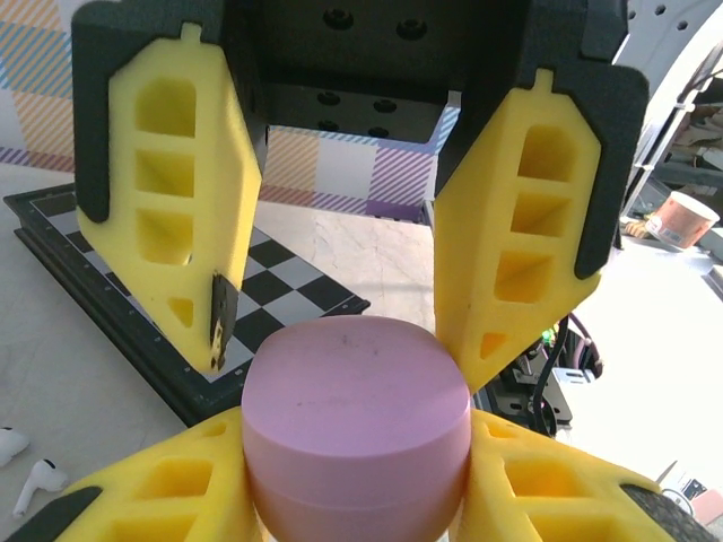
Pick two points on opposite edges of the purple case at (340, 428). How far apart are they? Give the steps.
True span ≈ 3.5 cm
Edge pixels: (243, 428), (470, 428)
Span in the image = 470 - 243 = 227 px
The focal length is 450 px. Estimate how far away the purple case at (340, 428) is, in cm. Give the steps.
Distance = focal length * true span / span in the image = 450 * 3.5 / 227 = 6.9 cm
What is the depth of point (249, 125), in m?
0.10
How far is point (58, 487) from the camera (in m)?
0.27
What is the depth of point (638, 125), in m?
0.08
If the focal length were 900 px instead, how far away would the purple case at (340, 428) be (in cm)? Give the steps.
Distance = focal length * true span / span in the image = 900 * 3.5 / 227 = 13.9 cm
